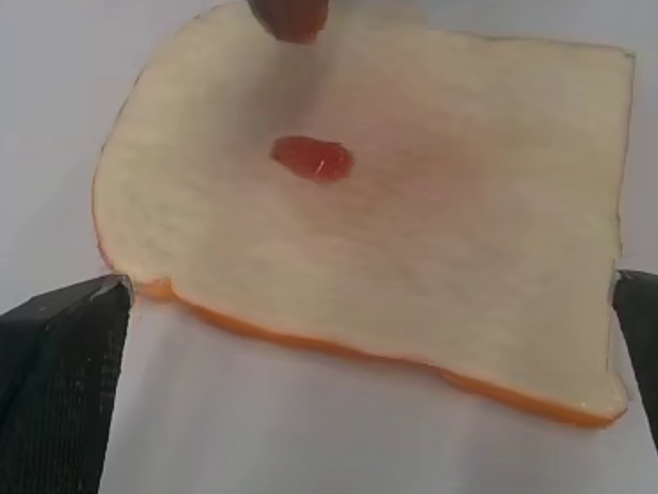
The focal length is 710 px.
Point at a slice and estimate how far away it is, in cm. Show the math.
Position in the image: (459, 257)
Edge pixels: (100, 160), (617, 239)
Apparent span = sqrt((617 - 100)**2 + (239 - 160)**2) = 523 px
Real span ~ 13.4 cm
Distance = focal length * real span / apparent span = 710 * 13.4 / 523 = 18.2 cm
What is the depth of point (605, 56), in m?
0.201
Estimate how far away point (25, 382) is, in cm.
6.9
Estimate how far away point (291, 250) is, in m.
0.175
